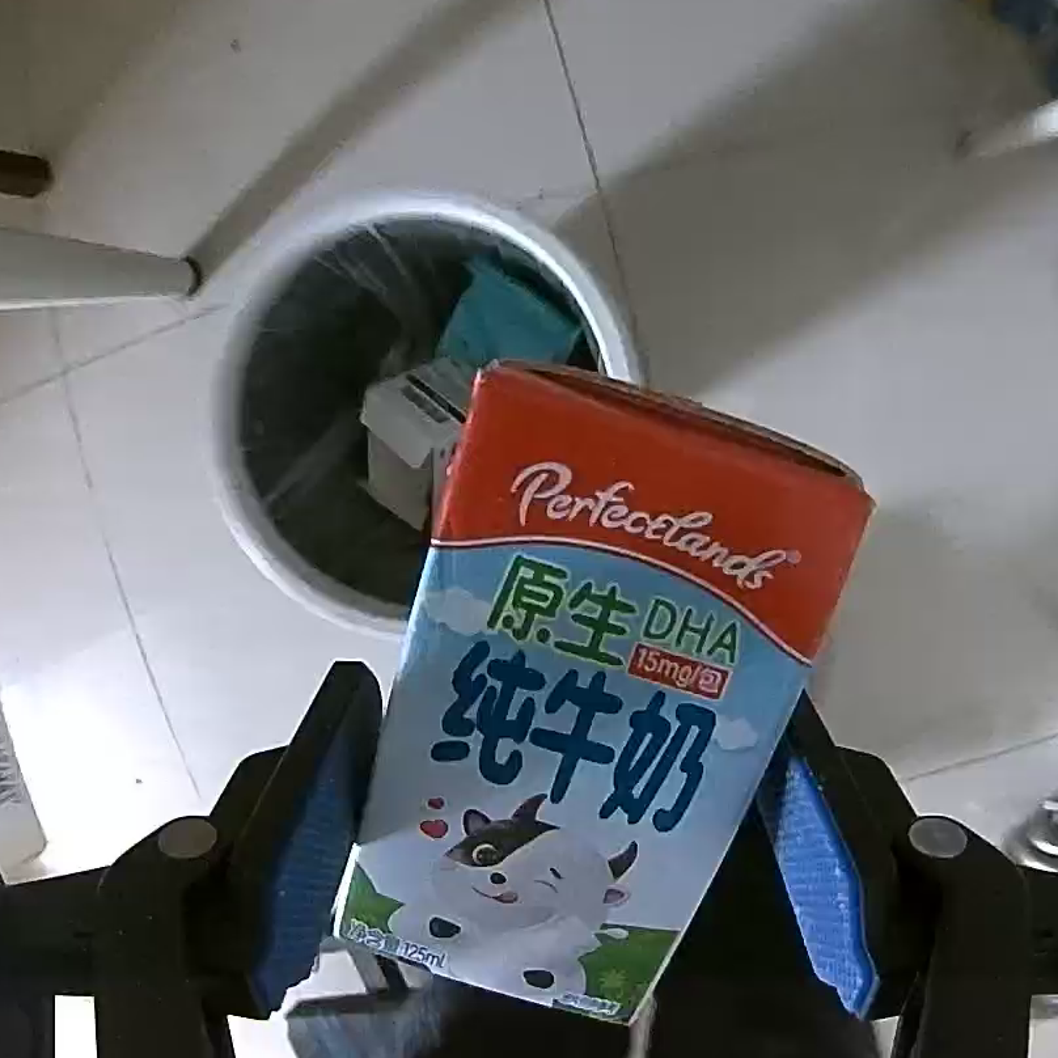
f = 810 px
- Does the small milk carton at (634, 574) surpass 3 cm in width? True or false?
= true
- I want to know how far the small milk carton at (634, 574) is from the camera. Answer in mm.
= 92
